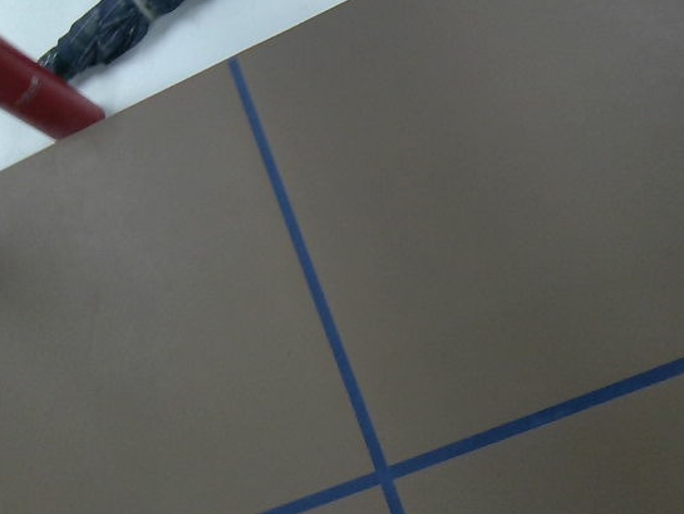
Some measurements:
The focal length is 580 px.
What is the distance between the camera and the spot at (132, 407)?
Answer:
19.5 inches
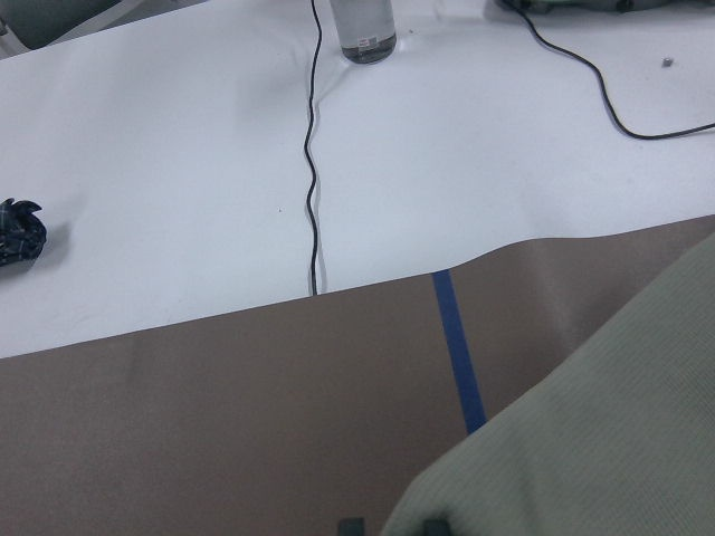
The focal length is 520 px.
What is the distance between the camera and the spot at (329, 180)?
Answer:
20.7 inches
